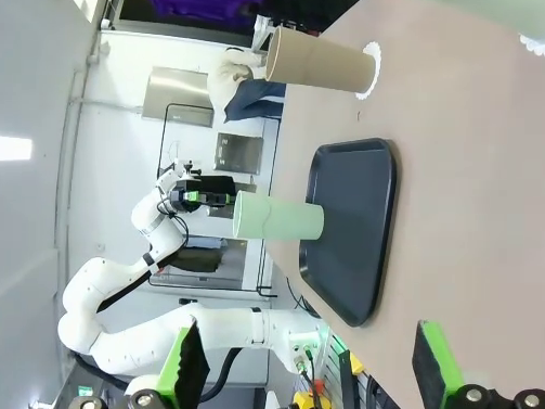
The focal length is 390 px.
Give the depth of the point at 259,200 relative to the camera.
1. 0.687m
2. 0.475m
1.
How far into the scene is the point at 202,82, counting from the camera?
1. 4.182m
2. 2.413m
1.
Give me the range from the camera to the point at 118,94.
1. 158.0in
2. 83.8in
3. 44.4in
1.
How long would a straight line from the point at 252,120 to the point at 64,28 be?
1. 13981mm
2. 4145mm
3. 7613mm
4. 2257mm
4.
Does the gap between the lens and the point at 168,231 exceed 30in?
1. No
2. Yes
2.
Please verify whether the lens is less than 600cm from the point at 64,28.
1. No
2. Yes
2.
